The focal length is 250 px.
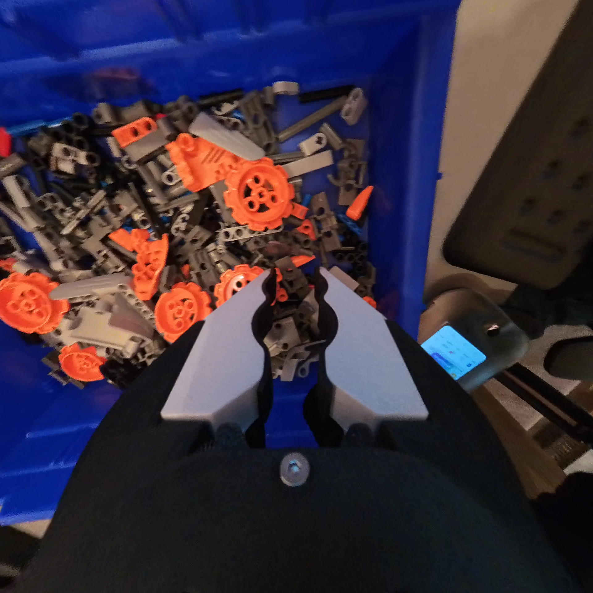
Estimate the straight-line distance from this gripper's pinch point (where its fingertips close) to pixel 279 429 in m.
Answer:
0.103

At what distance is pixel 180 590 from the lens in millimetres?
36

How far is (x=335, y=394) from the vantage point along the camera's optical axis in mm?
69

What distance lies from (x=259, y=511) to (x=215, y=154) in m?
0.161

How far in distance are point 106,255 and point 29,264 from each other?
0.134 ft

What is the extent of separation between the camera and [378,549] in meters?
0.040

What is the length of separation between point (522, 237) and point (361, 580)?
21.1cm

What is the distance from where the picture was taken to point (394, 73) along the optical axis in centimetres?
11.7

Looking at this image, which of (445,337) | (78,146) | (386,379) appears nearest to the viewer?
(386,379)

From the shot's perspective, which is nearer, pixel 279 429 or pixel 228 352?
pixel 228 352

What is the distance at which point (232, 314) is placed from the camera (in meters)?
0.097

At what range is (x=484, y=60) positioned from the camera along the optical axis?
0.142m

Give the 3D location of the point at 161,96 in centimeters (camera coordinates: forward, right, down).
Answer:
(12.7, -6.9, -10.3)

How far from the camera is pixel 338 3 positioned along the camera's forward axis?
0.272 ft

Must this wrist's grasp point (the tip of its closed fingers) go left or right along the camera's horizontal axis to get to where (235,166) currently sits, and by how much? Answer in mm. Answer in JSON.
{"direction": "left", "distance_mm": 34}

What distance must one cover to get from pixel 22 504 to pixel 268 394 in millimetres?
187

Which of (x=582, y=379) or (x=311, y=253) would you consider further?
(x=582, y=379)

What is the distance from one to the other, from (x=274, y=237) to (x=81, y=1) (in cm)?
11.2

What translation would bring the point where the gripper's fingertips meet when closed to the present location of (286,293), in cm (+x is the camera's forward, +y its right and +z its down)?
(2.5, -0.7, 1.3)

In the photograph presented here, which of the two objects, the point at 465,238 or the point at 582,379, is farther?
the point at 582,379

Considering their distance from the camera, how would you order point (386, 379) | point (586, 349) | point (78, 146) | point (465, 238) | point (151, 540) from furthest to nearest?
1. point (586, 349)
2. point (465, 238)
3. point (78, 146)
4. point (386, 379)
5. point (151, 540)

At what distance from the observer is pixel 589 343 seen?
37.1 cm

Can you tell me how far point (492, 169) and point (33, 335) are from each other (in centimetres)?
33.8

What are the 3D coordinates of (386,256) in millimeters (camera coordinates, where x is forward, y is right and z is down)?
(158, 57, -25)

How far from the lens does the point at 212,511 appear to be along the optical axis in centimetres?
4.4

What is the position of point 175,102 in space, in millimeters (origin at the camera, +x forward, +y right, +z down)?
(131, -63, -102)

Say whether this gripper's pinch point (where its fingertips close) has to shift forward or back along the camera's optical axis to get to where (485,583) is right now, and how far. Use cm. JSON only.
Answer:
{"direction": "back", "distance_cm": 11.5}
